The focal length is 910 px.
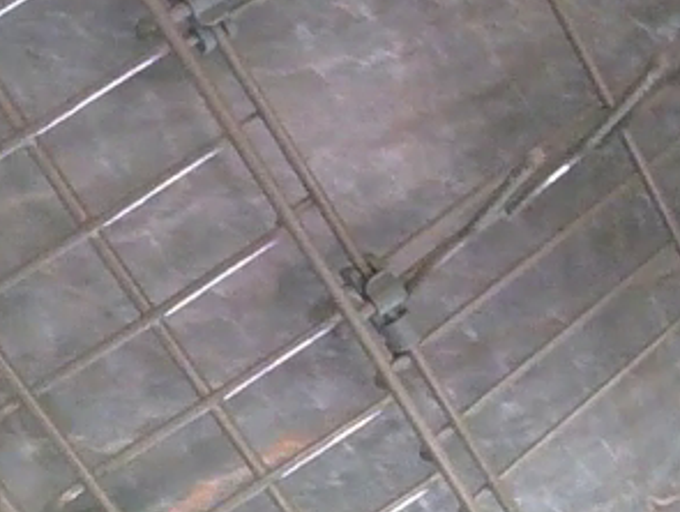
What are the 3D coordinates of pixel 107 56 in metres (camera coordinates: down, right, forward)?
(-0.062, -0.073, 0.288)

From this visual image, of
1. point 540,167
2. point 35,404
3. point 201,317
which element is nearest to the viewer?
point 35,404

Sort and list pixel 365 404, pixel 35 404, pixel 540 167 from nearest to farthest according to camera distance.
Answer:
pixel 35 404 → pixel 365 404 → pixel 540 167

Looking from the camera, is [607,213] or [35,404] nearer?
[35,404]

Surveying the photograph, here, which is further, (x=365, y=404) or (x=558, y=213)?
(x=558, y=213)

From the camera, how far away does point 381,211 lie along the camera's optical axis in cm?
32.1

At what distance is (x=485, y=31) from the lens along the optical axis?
1.111 ft

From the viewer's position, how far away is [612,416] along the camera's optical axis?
0.354 meters

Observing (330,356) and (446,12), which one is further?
(446,12)

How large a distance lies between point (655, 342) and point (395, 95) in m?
0.145

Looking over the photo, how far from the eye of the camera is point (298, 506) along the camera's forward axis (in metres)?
0.305

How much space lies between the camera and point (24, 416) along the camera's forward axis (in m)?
0.275

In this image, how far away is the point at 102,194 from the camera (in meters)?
0.286

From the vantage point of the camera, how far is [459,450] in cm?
32.9

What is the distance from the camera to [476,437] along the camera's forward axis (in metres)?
0.332

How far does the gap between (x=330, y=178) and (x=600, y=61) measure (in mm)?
122

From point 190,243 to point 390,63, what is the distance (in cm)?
9.6

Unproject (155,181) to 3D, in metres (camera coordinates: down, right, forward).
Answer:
(-0.024, -0.059, 0.293)

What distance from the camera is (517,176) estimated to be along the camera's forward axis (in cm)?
33.9

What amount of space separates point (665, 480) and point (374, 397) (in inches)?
5.28

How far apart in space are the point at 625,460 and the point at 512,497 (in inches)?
2.09

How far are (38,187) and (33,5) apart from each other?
0.182ft

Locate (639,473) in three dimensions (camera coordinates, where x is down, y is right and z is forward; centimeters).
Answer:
(8.7, 12.0, 35.8)
